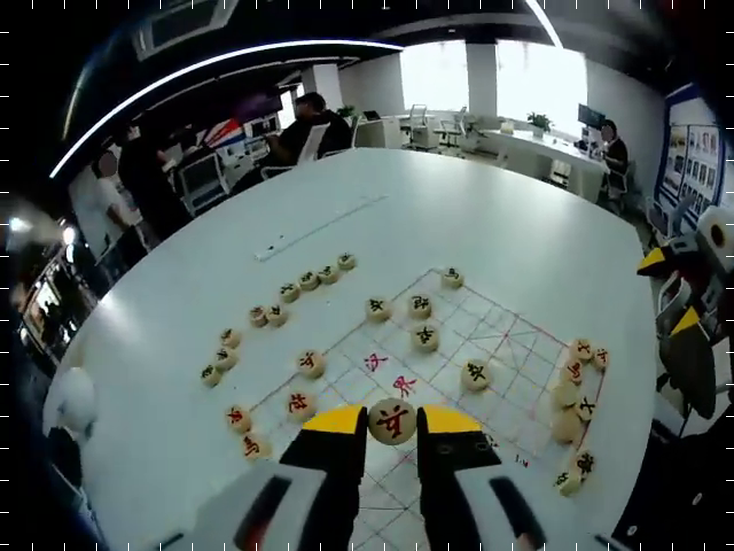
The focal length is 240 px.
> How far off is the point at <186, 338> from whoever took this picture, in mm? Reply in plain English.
Roughly 255 millimeters from the viewpoint.
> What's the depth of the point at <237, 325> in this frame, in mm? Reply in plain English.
264 millimeters from the camera.
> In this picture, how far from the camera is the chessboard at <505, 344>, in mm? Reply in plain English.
Close to 214 millimeters.
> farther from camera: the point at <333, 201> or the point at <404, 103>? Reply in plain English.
Looks like the point at <404, 103>.
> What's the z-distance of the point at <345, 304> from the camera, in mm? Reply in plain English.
The point at <345, 304> sits about 273 millimeters away.
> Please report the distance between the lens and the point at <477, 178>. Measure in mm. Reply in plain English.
Approximately 555 millimeters.
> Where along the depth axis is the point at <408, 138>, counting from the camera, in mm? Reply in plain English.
Maybe 3642 millimeters.
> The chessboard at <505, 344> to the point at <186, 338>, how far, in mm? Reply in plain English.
Close to 403 millimeters.
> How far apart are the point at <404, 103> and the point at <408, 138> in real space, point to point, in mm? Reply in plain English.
Around 1252 millimeters, point to point.
